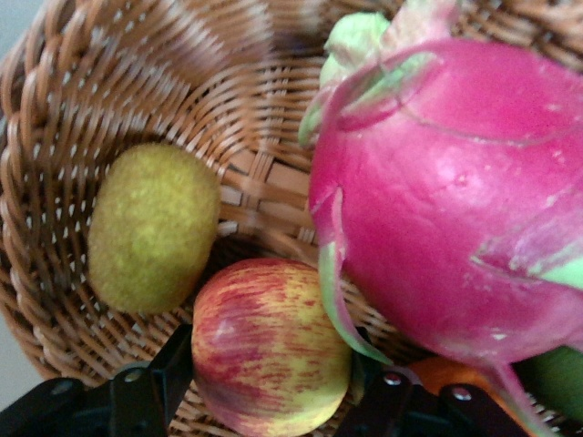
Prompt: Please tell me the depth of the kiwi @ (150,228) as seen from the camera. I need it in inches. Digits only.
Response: 4.8

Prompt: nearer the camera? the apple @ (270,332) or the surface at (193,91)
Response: apple @ (270,332)

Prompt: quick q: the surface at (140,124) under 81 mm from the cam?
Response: no

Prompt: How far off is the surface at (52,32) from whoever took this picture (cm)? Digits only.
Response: 10.7

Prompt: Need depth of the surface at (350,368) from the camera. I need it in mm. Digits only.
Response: 134

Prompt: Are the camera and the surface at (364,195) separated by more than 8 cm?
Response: yes

